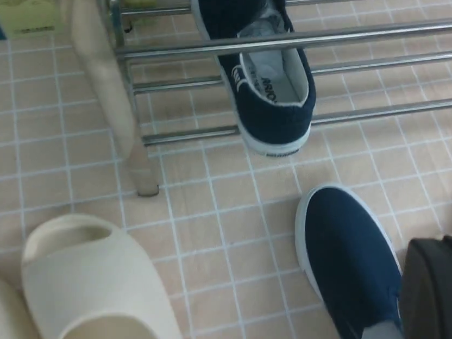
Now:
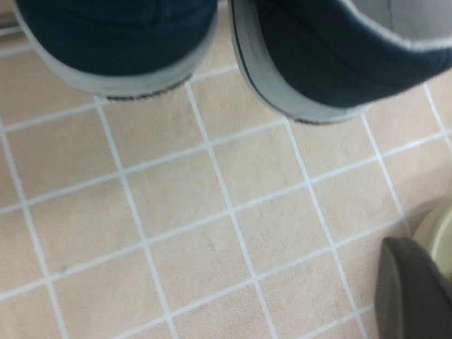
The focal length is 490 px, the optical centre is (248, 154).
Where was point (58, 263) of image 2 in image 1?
[229, 240]
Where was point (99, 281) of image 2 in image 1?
[246, 251]
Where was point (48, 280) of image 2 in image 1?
[224, 246]
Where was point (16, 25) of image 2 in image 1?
[220, 134]
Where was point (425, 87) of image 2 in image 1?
[421, 180]
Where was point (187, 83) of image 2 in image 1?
[294, 166]
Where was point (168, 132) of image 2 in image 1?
[283, 188]
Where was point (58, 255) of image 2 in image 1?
[229, 236]
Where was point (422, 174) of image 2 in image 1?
[418, 225]
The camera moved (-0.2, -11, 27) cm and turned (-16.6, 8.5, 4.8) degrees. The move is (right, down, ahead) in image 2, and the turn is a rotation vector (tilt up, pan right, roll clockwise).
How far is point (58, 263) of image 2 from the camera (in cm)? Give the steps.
Match in image 1: (229, 240)
Lens distortion: small
Without the rotation = (229, 240) rotated by (16.6, -8.5, -4.8) degrees = (157, 101)
Disparity in y = 101 - 263 = -162 px
Pixels from centre = 101 - 154 = -53 px
Depth = (focal length · move down - pixels from centre · move ahead) / disparity = (490 · (-11) - (-53) · 27) / (-162) = (-5390 - (-1431)) / (-162) = -3959 / (-162) = 24.4 cm
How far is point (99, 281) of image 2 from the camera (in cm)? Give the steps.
Match in image 1: (246, 251)
Lens distortion: small
Without the rotation = (246, 251) rotated by (16.6, -8.5, -4.8) degrees = (175, 111)
Disparity in y = 111 - 281 = -170 px
Pixels from centre = 111 - 154 = -43 px
Depth = (focal length · move down - pixels from centre · move ahead) / disparity = (490 · (-11) - (-43) · 27) / (-170) = (-5390 - (-1161)) / (-170) = -4229 / (-170) = 24.9 cm
